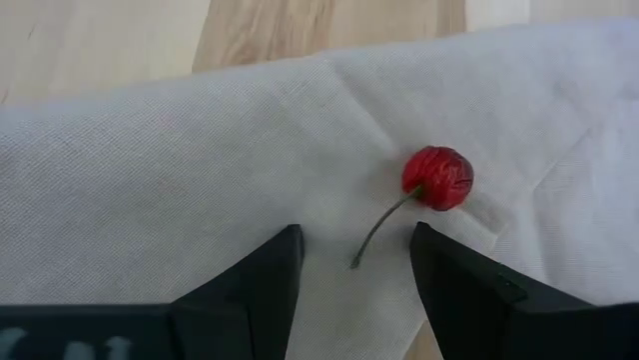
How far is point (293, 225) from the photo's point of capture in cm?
10.6

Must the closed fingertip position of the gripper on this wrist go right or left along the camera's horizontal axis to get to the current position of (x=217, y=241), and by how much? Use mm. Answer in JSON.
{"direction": "left", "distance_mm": 43}

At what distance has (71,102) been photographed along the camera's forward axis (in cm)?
9.4

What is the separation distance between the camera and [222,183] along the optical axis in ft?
0.327

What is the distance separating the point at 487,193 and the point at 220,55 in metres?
0.106

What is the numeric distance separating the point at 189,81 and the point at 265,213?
4.7cm

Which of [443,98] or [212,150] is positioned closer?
[212,150]

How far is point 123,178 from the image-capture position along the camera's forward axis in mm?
92

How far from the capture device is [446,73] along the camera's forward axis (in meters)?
0.120

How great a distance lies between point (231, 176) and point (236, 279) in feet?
0.132

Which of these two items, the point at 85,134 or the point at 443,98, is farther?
the point at 443,98

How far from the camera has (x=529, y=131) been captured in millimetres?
125

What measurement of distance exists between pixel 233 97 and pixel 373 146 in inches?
1.92

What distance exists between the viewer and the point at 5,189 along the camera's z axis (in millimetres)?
86

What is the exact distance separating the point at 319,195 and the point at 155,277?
0.055 meters

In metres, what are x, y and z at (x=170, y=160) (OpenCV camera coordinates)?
(-0.045, -0.007, 0.096)

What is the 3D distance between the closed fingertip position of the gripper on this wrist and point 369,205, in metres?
0.013

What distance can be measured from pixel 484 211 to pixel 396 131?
0.146 ft

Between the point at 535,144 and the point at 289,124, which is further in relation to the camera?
the point at 535,144

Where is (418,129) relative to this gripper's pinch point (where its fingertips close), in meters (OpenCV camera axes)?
(0.024, -0.038, 0.006)

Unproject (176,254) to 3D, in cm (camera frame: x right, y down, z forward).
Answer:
(-4.4, 2.1, 9.7)

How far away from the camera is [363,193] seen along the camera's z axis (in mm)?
110

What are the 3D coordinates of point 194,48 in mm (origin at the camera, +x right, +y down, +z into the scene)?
(-41, -43, 103)

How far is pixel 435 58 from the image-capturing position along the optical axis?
0.391 ft

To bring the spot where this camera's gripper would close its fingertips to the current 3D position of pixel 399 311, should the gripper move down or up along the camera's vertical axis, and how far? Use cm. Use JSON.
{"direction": "down", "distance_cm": 2.4}
